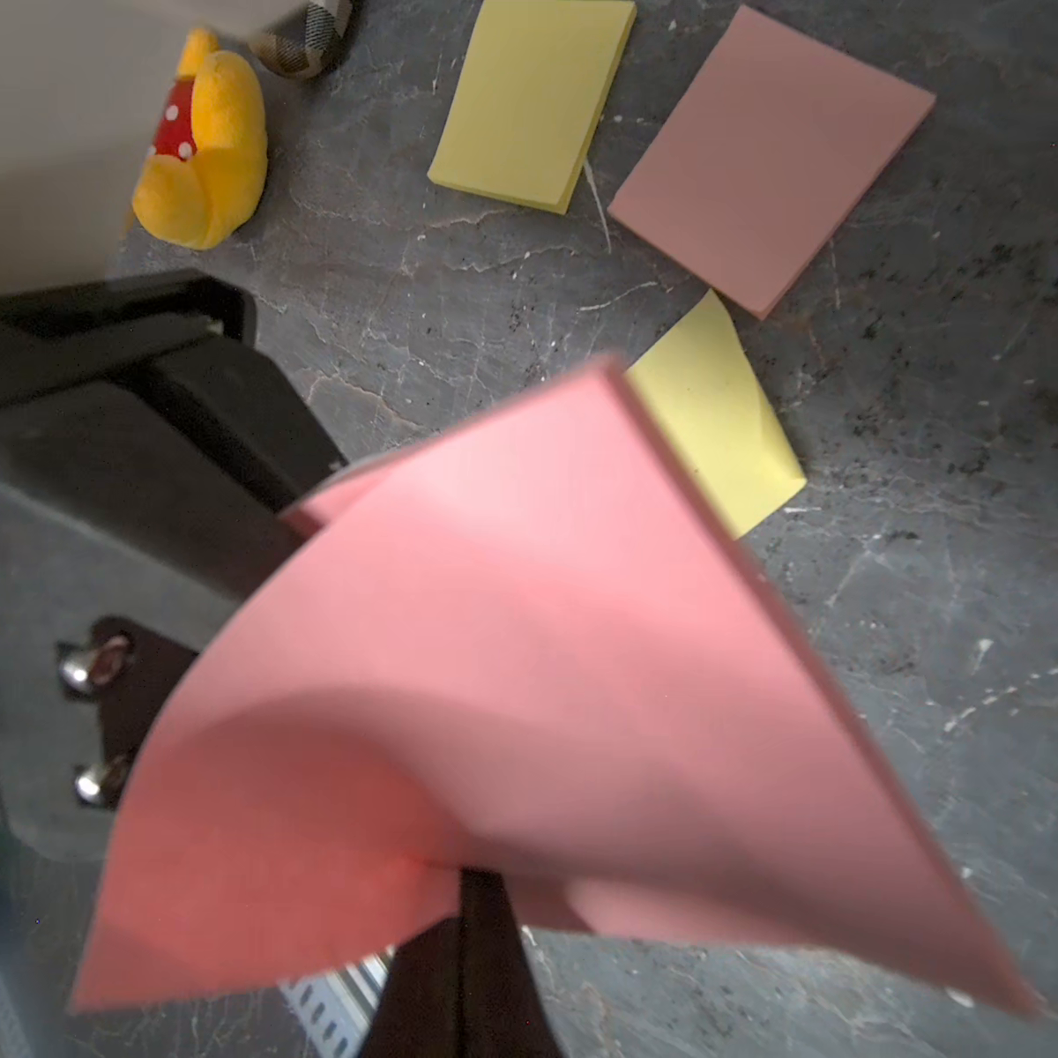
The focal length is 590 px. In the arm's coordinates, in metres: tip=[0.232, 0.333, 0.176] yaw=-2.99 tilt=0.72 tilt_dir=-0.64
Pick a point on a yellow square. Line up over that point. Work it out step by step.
Yellow square: at (543, 49)
Going straight down, the gripper lands at: (689, 677)
Gap right in the picture ≈ -0.059 m
Gap up in the picture ≈ 0.253 m
Picture right, in the arm's axes = (cos(yaw), sin(yaw)) = (cos(-2.99), sin(-2.99)) = (-0.989, -0.151)
Picture up, in the arm's axes = (-sin(yaw), cos(yaw)) = (0.151, -0.989)
Move = gap right × picture right + gap up × picture up = -0.059 × (-0.989, -0.151) + 0.253 × (0.151, -0.989) = (0.097, -0.241) m
Target = tip + move = (0.232, 0.333) + (0.097, -0.241) = (0.329, 0.092) m
Length of the move = √(0.097² + (-0.241)²) = 0.260 m
Lined up already (within 0.02 m)? 0.260 ≥ 0.02, so no
